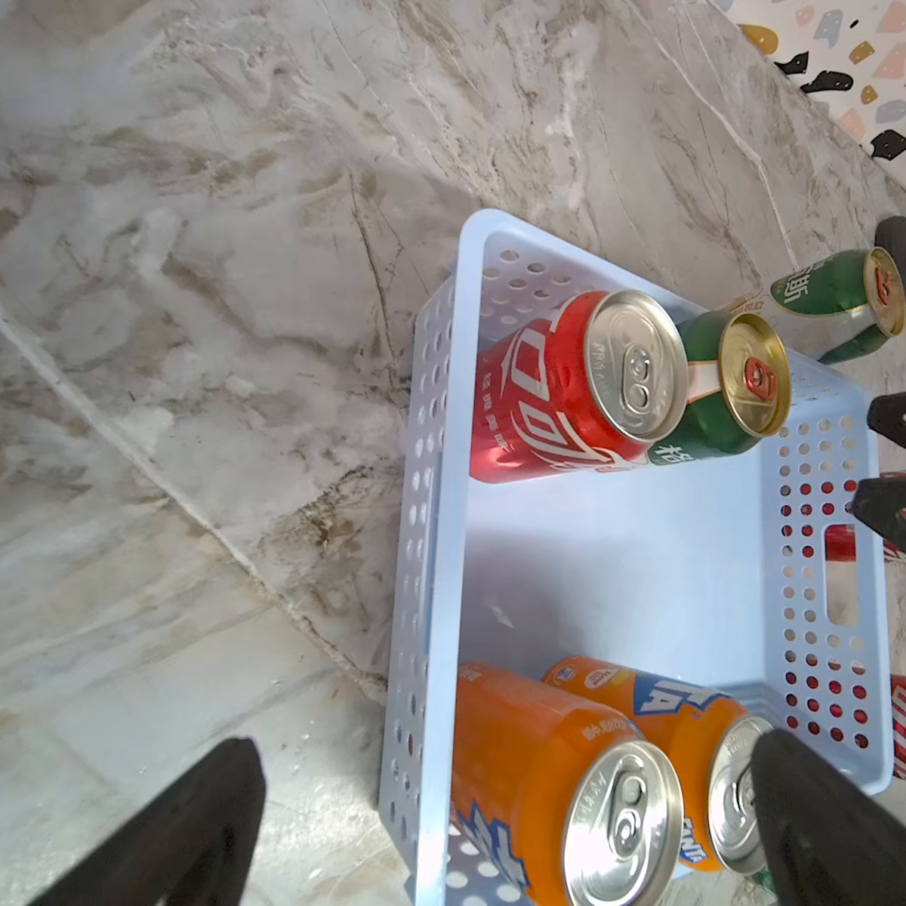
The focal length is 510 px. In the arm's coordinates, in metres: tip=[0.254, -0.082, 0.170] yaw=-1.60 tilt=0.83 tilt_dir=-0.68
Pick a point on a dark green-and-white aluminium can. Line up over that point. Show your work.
Dark green-and-white aluminium can: pixel (839, 312)
Where the gripper would land: (309, 646)
Error right in the picture ≈ 0.276 m
Error up in the picture ≈ 0.174 m
Picture right, in the arm's axes = (cos(yaw), sin(yaw)) = (cos(-1.60), sin(-1.60)) = (-0.029, -1.000)
Picture up, in the arm's axes = (-sin(yaw), cos(yaw)) = (1.000, -0.029)
Move = error right * picture right + error up * picture up = 0.276 * (-0.029, -1.000) + 0.174 * (1.000, -0.029) = (0.166, -0.281) m
Target = tip + move = (0.254, -0.082) + (0.166, -0.281) = (0.420, -0.363) m
Distance to move = sqrt(0.166^2 + (-0.281)^2) = 0.326 m
Lined up to begin with (within 0.02 m)? 0.326 >= 0.02, so no
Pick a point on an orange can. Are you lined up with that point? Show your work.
Orange can: pixel (567, 794)
Where the gripper would land: (309, 646)
Error right in the picture ≈ 0.055 m
Error up in the picture ≈ -0.033 m
Picture right, in the arm's axes = (cos(yaw), sin(yaw)) = (cos(-1.60), sin(-1.60)) = (-0.029, -1.000)
Picture up, in the arm's axes = (-sin(yaw), cos(yaw)) = (1.000, -0.029)
Move = error right * picture right + error up * picture up = 0.055 * (-0.029, -1.000) + (-0.033) * (1.000, -0.029) = (-0.035, -0.054) m
Target = tip + move = (0.254, -0.082) + (-0.035, -0.054) = (0.219, -0.136) m
Distance to move = sqrt((-0.035)^2 + (-0.054)^2) = 0.064 m
Lined up (within 0.02 m)? 0.064 >= 0.02, so no
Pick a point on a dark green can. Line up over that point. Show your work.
Dark green can: pixel (738, 404)
Where the gripper would land: (309, 646)
Error right in the picture ≈ 0.147 m
Error up in the picture ≈ 0.097 m
Picture right, in the arm's axes = (cos(yaw), sin(yaw)) = (cos(-1.60), sin(-1.60)) = (-0.029, -1.000)
Picture up, in the arm's axes = (-sin(yaw), cos(yaw)) = (1.000, -0.029)
Move = error right * picture right + error up * picture up = 0.147 * (-0.029, -1.000) + 0.097 * (1.000, -0.029) = (0.093, -0.150) m
Target = tip + move = (0.254, -0.082) + (0.093, -0.150) = (0.347, -0.232) m
Distance to move = sqrt(0.093^2 + (-0.150)^2) = 0.176 m
Lined up to begin with (within 0.02 m)? 0.176 >= 0.02, so no
